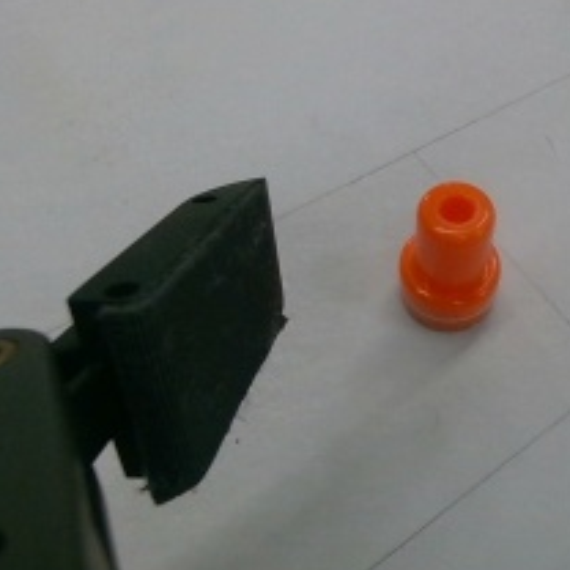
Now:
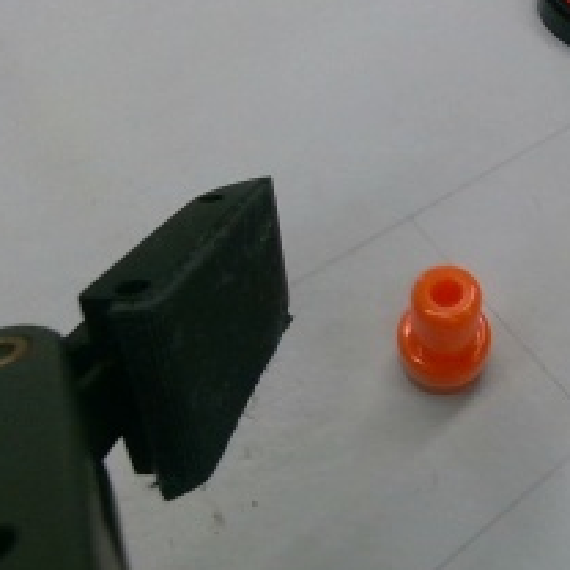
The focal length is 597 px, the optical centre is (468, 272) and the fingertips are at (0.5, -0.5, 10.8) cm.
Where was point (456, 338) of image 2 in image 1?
[464, 264]
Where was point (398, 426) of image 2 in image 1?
[397, 363]
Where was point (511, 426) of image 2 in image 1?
[520, 367]
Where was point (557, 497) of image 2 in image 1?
out of view
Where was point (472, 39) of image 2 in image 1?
out of view
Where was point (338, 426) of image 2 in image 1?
[331, 362]
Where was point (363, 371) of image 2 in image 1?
[360, 305]
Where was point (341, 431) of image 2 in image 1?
[334, 367]
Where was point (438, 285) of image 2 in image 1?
[448, 201]
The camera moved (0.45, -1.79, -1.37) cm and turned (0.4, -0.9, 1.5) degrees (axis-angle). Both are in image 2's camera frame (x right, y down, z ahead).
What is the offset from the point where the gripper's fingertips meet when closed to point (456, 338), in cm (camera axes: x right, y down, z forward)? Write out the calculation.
Same point in image 1: (464, 264)
Lens distortion: small
With the camera's turn undone = (464, 264) rotated by (-0.4, 0.9, -1.5) degrees = (473, 268)
Disparity in y = 268 - 338 = -70 px
Pixels from centre = 268 - 272 = -4 px
Depth = (focal length · move down - pixels from centre · move ahead) / disparity = (597 · (-1.79) - (-4) · (-1.37)) / (-70) = (-1068.63 - 5.48) / (-70) = -1074.11 / (-70) = 15.3 cm
Right of the camera = (x - centre x) · depth / focal length = (456 - 468) · 15.3 / 597 = -0.3 cm
Down from the camera = (y - centre y) · depth / focal length = (338 - 272) · 15.3 / 597 = 1.7 cm
Offset = (right, down, depth) - fingertips = (-0.3, 1.7, 15.3) - (0.5, -0.5, 10.8) = (-0.8, 2.2, 4.5) cm
Between the fingers? no
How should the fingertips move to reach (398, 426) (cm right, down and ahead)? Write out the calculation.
Same point in image 1: (397, 363)
Lens distortion: small
With the camera's turn undone = (397, 363) rotated by (-0.4, 0.9, -1.5) degrees = (409, 369)
Disparity in y = 369 - 426 = -57 px
Pixels from centre = 369 - 272 = 97 px
Depth = (focal length · move down - pixels from centre · move ahead) / disparity = (597 · (-1.79) - 97 · (-1.37)) / (-57) = (-1068.63 - (-132.89)) / (-57) = -935.74 / (-57) = 16.4 cm
Right of the camera = (x - centre x) · depth / focal length = (398 - 468) · 16.4 / 597 = -1.9 cm
Down from the camera = (y - centre y) · depth / focal length = (426 - 272) · 16.4 / 597 = 4.2 cm
Offset = (right, down, depth) - fingertips = (-1.9, 4.2, 16.4) - (0.5, -0.5, 10.8) = (-2.4, 4.7, 5.6) cm
Between the fingers? no
